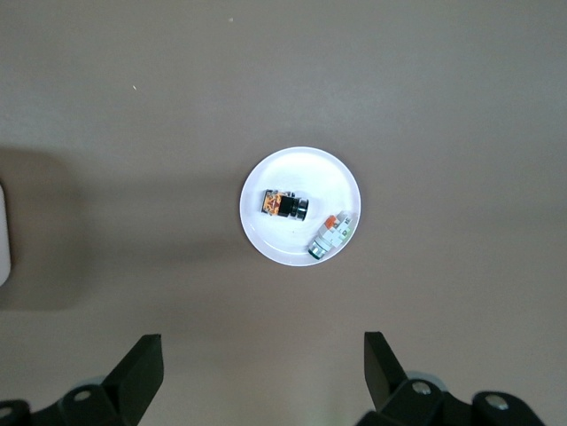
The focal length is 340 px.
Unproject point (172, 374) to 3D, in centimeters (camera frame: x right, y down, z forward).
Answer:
(-19.6, 27.7, 59.1)

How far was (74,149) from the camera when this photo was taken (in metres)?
0.50

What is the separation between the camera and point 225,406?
61.0 centimetres

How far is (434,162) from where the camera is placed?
1.754 ft

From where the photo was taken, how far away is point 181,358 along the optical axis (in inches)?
23.02

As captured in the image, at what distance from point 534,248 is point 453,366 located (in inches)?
9.86

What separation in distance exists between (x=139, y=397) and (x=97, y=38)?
51.3cm

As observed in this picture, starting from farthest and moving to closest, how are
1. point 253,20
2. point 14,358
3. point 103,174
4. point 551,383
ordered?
point 551,383 → point 14,358 → point 103,174 → point 253,20

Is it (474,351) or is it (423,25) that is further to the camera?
(474,351)

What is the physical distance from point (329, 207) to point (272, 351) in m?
0.27

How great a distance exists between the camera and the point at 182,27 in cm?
47.7

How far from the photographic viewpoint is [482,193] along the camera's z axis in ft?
1.80

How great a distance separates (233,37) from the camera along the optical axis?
483 mm

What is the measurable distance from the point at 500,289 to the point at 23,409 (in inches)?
26.20

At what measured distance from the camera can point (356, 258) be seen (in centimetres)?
56.2

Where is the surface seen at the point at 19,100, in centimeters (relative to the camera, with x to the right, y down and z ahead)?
(-38.2, -16.3, 48.6)

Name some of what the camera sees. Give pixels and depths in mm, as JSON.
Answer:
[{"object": "orange switch", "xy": [285, 205], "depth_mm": 509}, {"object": "pink plate", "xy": [301, 169], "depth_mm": 525}]

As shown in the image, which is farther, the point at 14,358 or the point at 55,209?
the point at 14,358
